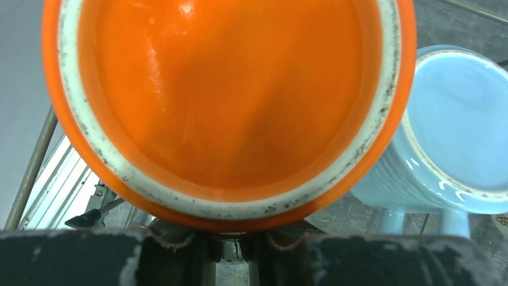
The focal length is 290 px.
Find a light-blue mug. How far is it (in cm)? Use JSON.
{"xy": [444, 171], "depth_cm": 15.2}
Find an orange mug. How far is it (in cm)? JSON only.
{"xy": [229, 79], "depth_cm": 8.7}
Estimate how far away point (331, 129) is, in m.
0.085
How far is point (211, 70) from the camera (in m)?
0.087
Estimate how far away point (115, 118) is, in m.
0.084
